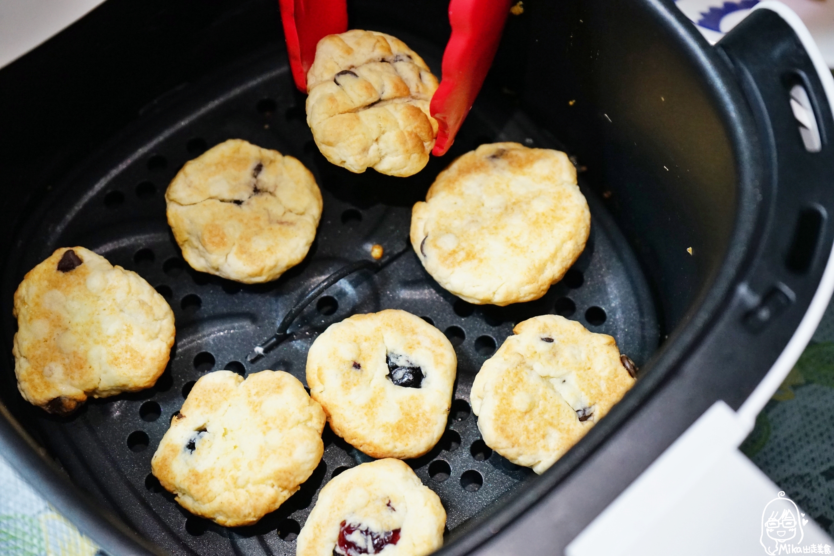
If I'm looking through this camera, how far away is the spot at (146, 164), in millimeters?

335 mm.

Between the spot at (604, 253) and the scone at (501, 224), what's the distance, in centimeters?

4 cm.

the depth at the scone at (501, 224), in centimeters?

31 cm.

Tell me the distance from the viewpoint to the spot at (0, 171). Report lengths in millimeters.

303 mm.

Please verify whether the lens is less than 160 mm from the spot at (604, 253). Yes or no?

No.

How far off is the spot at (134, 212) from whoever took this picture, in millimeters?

328 mm.

